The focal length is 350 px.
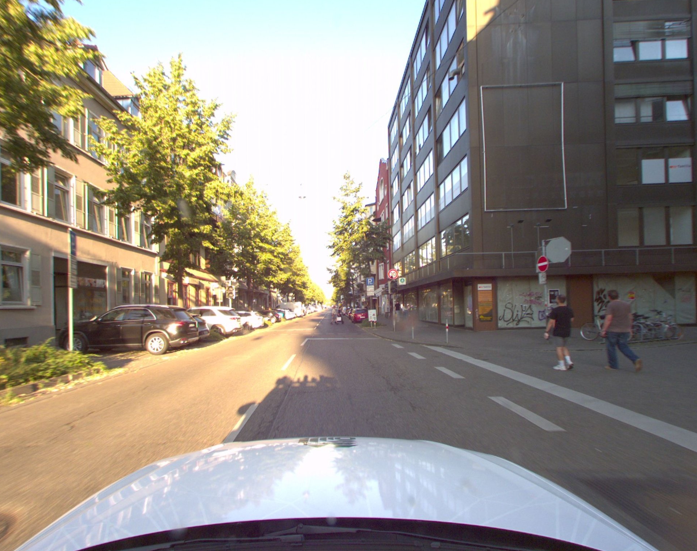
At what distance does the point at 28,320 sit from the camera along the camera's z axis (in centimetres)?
1342

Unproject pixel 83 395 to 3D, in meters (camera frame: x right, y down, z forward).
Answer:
(-4.88, 2.16, 5.94)

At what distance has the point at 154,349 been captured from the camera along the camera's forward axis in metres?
11.8

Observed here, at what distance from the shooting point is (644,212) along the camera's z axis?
63.2 feet

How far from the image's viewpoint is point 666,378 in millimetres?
7105

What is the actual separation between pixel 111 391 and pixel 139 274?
18279mm

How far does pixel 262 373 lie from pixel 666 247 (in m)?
20.7

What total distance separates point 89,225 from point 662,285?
2935cm

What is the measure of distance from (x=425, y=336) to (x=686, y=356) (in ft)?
29.4

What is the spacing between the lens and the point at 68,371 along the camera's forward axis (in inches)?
292

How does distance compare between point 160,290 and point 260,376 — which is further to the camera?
point 160,290

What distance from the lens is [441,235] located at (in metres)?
24.8

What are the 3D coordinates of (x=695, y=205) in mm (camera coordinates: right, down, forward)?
(17249, -3339, 19415)

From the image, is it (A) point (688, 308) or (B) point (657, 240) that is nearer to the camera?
(A) point (688, 308)

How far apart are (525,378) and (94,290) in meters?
21.2

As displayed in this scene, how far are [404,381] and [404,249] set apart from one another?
30.0 metres

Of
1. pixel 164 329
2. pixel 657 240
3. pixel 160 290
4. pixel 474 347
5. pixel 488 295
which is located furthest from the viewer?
pixel 160 290

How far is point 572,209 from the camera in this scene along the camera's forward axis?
62.4 feet

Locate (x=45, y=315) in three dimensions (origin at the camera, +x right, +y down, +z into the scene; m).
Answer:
(-13.24, 1.73, 14.25)

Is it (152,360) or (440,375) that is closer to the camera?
(440,375)

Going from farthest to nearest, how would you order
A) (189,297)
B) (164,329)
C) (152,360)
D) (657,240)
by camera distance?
1. (189,297)
2. (657,240)
3. (164,329)
4. (152,360)

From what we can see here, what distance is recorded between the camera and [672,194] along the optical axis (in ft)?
63.6

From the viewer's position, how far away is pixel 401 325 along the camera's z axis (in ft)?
86.5
